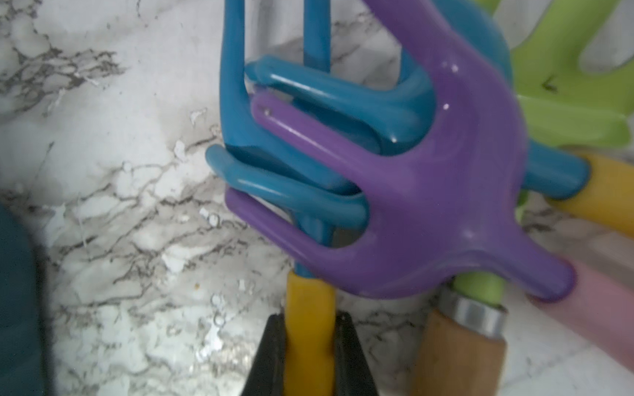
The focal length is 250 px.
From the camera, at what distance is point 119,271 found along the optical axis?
112 mm

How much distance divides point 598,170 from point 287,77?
0.289 feet

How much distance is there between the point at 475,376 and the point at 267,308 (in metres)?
0.076

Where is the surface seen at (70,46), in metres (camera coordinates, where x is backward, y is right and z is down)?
(-0.115, -0.123, -0.070)

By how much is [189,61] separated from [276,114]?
0.243 ft

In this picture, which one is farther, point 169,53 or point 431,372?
point 169,53

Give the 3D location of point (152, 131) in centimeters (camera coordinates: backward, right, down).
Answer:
(-11.1, -7.7, -2.9)

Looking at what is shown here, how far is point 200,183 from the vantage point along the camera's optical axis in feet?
0.358

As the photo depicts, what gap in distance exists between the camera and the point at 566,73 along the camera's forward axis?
0.082 metres

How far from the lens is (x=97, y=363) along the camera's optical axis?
11.3 centimetres

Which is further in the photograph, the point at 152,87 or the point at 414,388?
the point at 152,87

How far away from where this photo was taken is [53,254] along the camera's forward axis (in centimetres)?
11.5

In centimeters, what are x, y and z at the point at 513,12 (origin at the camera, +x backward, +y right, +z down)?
(-9.5, 7.5, -6.6)

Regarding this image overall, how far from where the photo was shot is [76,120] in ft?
0.375

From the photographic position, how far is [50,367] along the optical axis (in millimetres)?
114

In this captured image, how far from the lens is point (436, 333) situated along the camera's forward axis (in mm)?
86

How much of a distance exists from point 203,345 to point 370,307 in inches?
2.95

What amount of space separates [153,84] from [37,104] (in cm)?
6.5

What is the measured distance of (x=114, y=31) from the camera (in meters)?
0.113

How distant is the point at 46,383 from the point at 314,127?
0.170 metres
